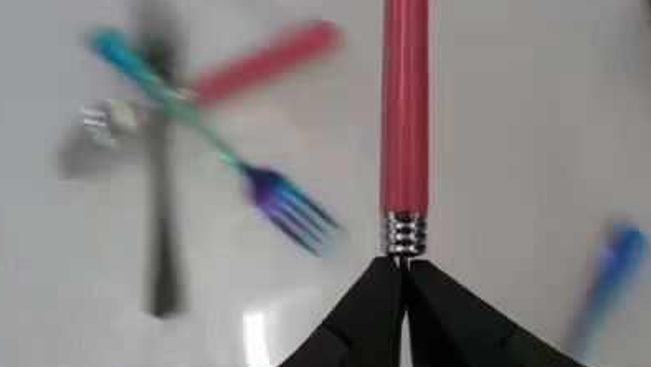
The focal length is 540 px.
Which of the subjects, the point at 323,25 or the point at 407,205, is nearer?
the point at 407,205

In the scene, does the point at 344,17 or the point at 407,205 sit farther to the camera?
the point at 344,17

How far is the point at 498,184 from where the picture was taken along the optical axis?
1.124ft

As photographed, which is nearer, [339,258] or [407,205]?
[407,205]

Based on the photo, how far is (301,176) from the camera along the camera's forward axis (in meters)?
0.33

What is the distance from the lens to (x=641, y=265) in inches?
12.38

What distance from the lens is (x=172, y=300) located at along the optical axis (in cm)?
32.7

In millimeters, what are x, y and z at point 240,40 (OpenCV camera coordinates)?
(-56, -95, 361)

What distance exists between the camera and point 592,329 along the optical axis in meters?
0.31

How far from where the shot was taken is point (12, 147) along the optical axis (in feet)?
1.20

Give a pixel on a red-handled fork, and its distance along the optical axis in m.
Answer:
[405,61], 0.113 m

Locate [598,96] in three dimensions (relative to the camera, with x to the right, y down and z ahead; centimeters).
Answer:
(18.1, -5.7, 34.4)

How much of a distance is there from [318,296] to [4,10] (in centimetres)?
30.9

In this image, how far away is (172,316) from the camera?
12.80 inches

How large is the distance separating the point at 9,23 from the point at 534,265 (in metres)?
0.40

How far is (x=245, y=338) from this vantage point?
1.038 feet

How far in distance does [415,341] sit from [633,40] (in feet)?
1.11

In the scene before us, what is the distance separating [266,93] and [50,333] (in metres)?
0.20
